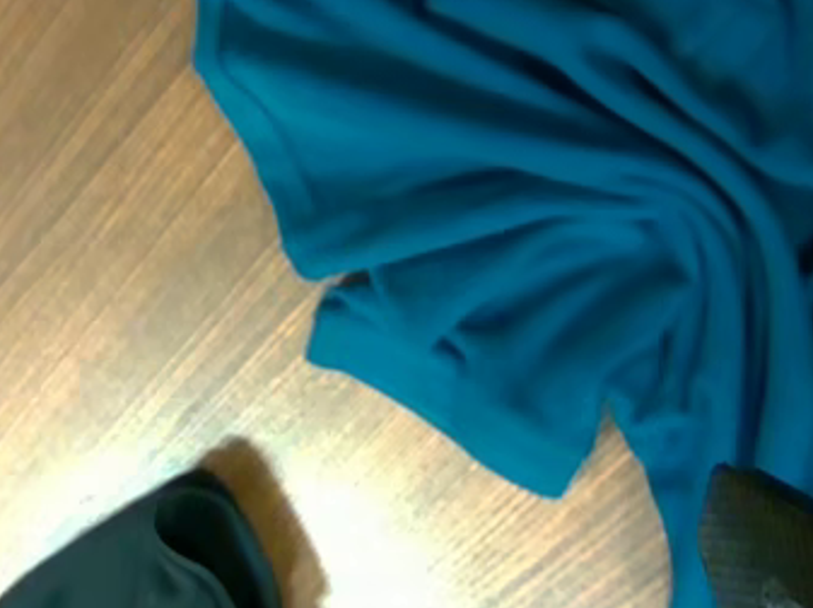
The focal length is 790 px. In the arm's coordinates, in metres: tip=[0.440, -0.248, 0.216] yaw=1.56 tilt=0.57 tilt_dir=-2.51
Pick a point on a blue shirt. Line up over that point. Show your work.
Blue shirt: at (657, 47)
Where the gripper would land: (544, 316)
Error right in the picture ≈ 0.039 m
Error up in the picture ≈ 0.098 m
Picture right, in the arm's axes = (cos(yaw), sin(yaw)) = (cos(1.56), sin(1.56)) = (0.011, 1.000)
Picture up, in the arm's axes = (-sin(yaw), cos(yaw)) = (-1.000, 0.011)
Move = error right * picture right + error up * picture up = 0.039 * (0.011, 1.000) + 0.098 * (-1.000, 0.011) = (-0.098, 0.040) m
Target = tip + move = (0.440, -0.248) + (-0.098, 0.040) = (0.342, -0.208) m
Distance to move = sqrt((-0.098)^2 + 0.040^2) = 0.106 m
Lined up before the move (within 0.02 m)? 0.106 >= 0.02, so no
